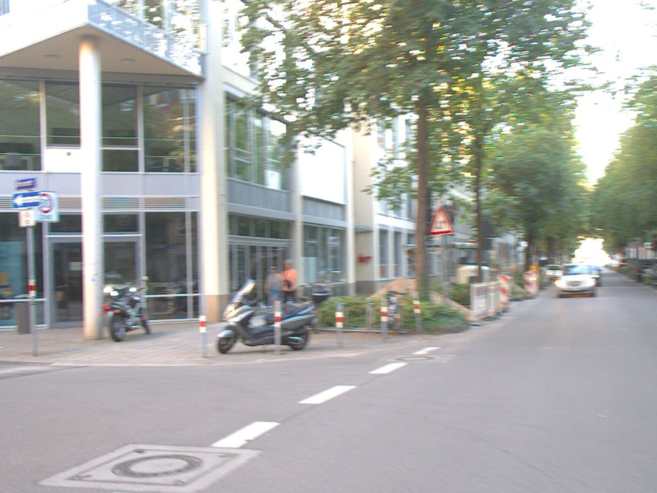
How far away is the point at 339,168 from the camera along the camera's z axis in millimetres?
33338

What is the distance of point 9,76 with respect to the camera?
20719mm

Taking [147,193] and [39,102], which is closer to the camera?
[147,193]

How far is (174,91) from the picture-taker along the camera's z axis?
79.4 ft

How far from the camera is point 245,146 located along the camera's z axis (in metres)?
27.9

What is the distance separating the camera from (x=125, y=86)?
2188cm

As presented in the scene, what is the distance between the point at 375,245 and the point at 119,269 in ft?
61.1

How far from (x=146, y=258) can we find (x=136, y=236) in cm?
64

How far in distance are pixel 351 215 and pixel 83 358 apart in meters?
20.5

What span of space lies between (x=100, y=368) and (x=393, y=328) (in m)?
7.40

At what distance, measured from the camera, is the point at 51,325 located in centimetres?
2113

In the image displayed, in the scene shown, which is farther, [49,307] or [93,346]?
[49,307]

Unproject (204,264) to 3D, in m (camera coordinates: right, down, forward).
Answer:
(-3.49, 0.50, 22.27)

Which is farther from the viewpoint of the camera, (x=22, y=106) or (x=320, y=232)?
(x=320, y=232)

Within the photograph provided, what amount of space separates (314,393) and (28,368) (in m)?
6.30

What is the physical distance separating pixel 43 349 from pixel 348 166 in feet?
65.6

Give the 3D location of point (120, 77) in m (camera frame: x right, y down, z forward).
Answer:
(-5.65, -4.39, 21.63)

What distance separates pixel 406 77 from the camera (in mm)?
16086

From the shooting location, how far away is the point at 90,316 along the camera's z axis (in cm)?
2146

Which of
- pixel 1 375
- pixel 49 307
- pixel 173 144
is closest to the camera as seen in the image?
pixel 1 375

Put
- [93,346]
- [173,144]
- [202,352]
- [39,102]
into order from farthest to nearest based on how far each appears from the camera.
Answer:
[173,144] → [39,102] → [93,346] → [202,352]

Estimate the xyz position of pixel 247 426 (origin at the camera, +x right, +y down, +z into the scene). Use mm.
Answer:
(-786, 1657, 7612)

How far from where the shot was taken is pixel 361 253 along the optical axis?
38.6 m
